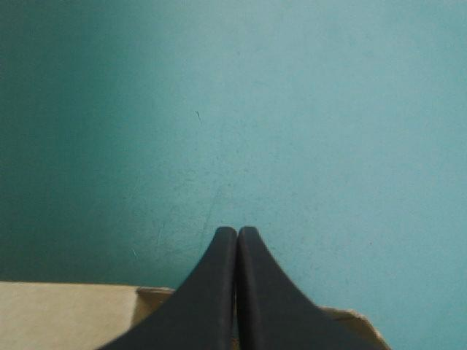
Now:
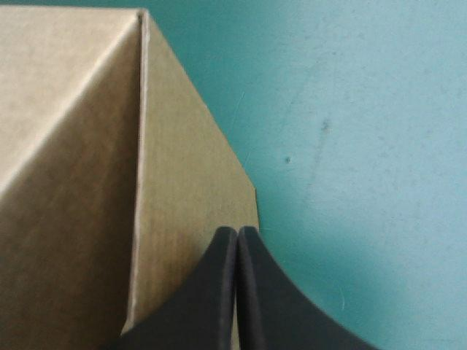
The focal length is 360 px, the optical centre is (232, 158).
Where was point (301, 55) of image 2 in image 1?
[211, 191]
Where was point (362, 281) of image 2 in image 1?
out of view
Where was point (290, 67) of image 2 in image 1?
[205, 201]
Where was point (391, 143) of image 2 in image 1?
[286, 252]
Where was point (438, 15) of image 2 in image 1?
[299, 155]
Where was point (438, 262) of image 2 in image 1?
hidden
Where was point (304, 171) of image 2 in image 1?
hidden
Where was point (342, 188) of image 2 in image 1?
hidden
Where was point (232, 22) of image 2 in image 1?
[150, 167]
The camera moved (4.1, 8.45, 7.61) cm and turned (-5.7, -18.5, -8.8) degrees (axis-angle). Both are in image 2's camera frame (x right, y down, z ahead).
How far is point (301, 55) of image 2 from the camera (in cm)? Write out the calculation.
Same point in image 1: (211, 191)
Lens distortion: small
Without the rotation = (211, 191) rotated by (5.7, 18.5, 8.8) degrees = (327, 161)
Parallax in y = 161 − 55 = 106 px
Pixels from centre = 161 − 158 = 3 px
Depth = (focal length × move down − pixels from centre × move ahead) / parallax = (360 × 8.45 − 3 × 7.61) / 106 = (3042 − 22.83) / 106 = 3019.17 / 106 = 28.5 cm
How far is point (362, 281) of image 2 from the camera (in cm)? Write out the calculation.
Same point in image 1: out of view, so can't triangulate
Depth by eye ≈ 23.9 cm
